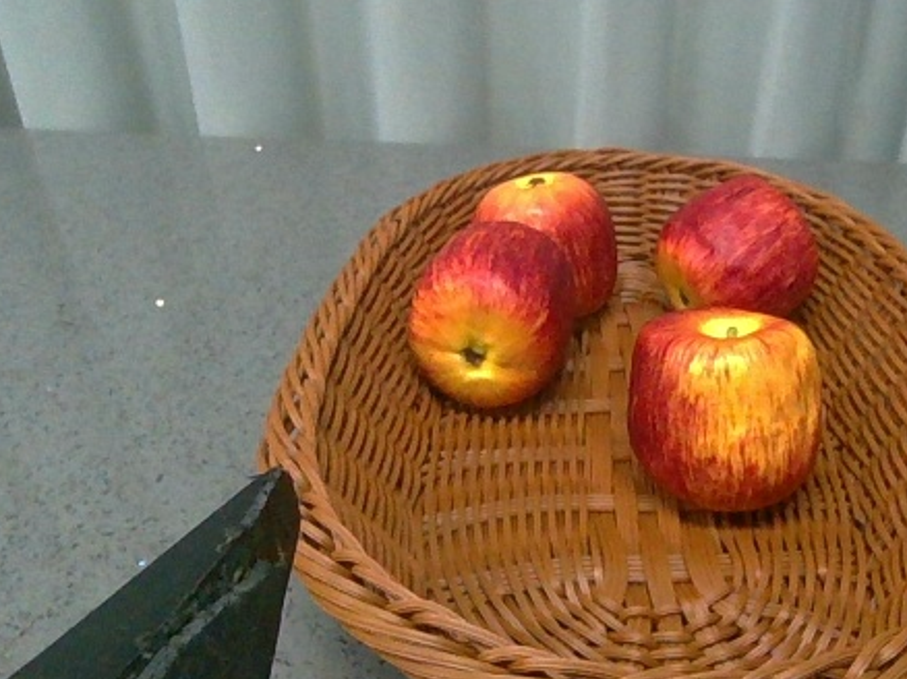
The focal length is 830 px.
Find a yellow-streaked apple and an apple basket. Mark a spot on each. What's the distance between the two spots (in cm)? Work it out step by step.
Yellow-streaked apple: at (560, 203), depth: about 37.1 cm
Apple basket: at (651, 642), depth: about 24.6 cm
Difference across the image: about 14.9 cm
Depth difference = 37.1 - 24.6 = 12.5 cm
Straight-line distance = sqrt(difference across the image^2 + depth difference^2) = sqrt(14.9^2 + 12.5^2) = 19.4 cm
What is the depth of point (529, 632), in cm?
24.7
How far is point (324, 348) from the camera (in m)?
0.286
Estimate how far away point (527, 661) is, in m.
0.174
